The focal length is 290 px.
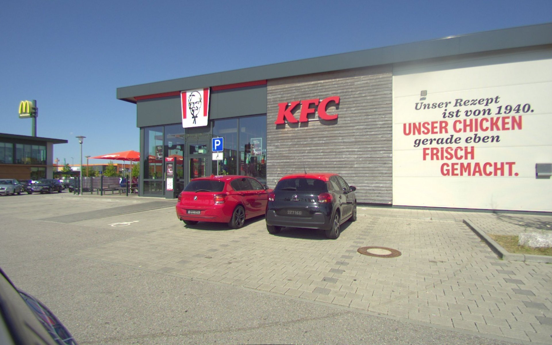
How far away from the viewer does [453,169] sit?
1019cm

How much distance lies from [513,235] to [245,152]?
465 inches

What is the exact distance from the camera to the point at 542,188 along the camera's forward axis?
913 cm

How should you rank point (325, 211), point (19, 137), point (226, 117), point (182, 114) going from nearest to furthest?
point (325, 211)
point (226, 117)
point (182, 114)
point (19, 137)

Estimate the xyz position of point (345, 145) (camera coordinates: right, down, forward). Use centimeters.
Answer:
(302, -103, 1178)

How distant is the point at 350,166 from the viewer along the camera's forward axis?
11.7 m

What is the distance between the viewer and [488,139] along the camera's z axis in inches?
384

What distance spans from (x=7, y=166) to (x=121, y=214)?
57.8 metres

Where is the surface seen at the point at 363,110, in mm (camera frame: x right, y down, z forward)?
(3672, -2388, 11485)

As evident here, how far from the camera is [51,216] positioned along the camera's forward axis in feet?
35.2

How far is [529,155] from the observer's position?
30.5ft

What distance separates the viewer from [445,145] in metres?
10.3

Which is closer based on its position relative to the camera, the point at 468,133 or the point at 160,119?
the point at 468,133

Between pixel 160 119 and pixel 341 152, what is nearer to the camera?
pixel 341 152

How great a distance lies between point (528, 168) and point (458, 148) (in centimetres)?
205

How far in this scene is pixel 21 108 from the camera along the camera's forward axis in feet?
232

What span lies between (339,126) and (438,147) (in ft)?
12.1

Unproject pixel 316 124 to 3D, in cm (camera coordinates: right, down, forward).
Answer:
(193, -198, 1231)

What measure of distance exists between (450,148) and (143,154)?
1560 cm

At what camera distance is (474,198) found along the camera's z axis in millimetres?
9889

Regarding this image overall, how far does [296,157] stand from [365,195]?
3276mm

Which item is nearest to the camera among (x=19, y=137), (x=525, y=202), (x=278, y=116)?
(x=525, y=202)

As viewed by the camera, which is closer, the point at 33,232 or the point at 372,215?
the point at 33,232
